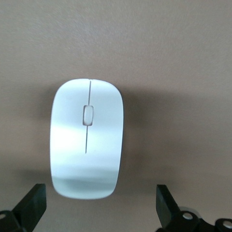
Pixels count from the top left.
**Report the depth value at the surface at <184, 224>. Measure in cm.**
10 cm

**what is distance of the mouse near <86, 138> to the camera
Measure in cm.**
15 cm

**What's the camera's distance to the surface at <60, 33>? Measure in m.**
0.15 m

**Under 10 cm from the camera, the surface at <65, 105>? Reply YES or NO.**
NO

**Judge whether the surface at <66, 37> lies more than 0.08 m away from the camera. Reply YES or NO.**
YES

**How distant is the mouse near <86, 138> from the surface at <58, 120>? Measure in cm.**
3 cm

